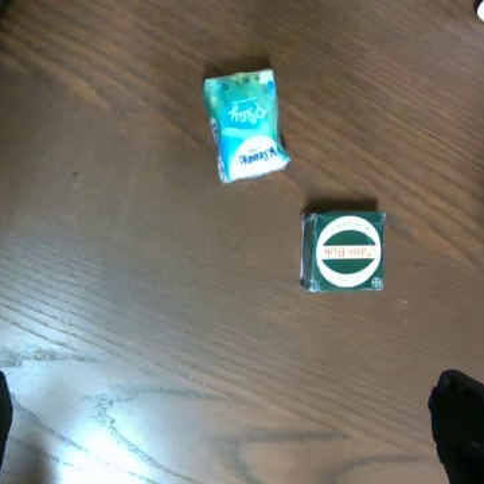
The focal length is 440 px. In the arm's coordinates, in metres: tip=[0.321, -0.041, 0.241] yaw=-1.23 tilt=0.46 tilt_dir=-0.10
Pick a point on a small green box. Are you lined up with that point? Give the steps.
Small green box: at (343, 234)
Where the gripper would land: (147, 271)
Offset right in the image ≈ 0.149 m
Offset up in the image ≈ 0.032 m
Image right, in the arm's axes = (cos(yaw), sin(yaw)) = (cos(-1.23), sin(-1.23)) = (0.334, -0.942)
Image up, in the arm's axes = (-sin(yaw), cos(yaw)) = (0.942, 0.334)
Move = offset right * image right + offset up * image up = 0.149 * (0.334, -0.942) + 0.032 * (0.942, 0.334) = (0.080, -0.130) m
Goal = tip + move = (0.321, -0.041) + (0.080, -0.130) = (0.401, -0.171) m
Length of the move = sqrt(0.080^2 + (-0.130)^2) = 0.153 m
Lined up (within 0.02 m)? 0.153 >= 0.02, so no
